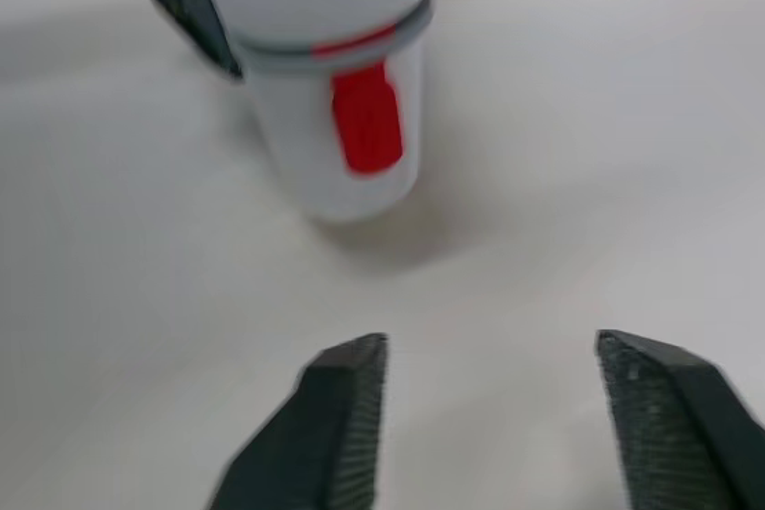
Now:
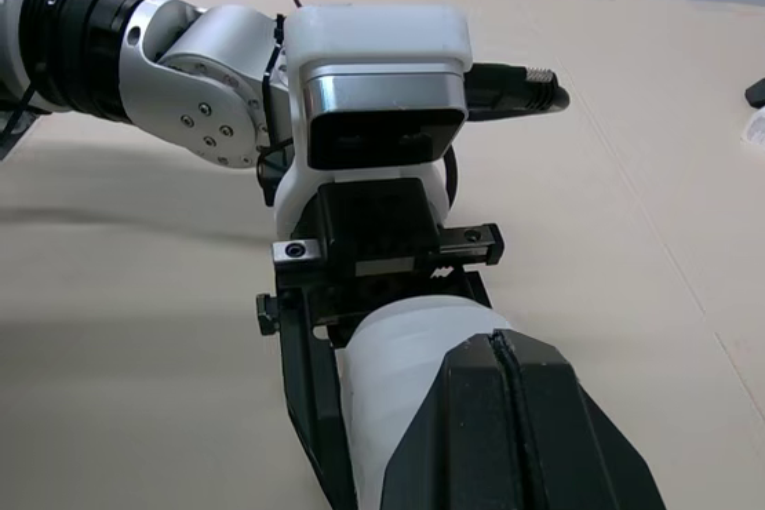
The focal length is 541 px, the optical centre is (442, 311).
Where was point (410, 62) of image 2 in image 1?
out of view
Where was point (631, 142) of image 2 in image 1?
out of view
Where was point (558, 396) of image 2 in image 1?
on the gripper
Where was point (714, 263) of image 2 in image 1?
out of view
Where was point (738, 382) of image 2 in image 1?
out of view
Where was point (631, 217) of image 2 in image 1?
out of view
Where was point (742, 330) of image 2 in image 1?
out of view
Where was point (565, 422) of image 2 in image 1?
on the gripper
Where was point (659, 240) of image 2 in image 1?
out of view
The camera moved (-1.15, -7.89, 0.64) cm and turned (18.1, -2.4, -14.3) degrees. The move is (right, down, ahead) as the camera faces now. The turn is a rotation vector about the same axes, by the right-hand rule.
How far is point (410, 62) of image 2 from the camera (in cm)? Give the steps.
Same point in image 1: out of view, so can't triangulate
Depth ~ 13.1 cm
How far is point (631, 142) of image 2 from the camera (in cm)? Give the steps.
Same point in image 1: out of view, so can't triangulate
Depth ~ 37.4 cm
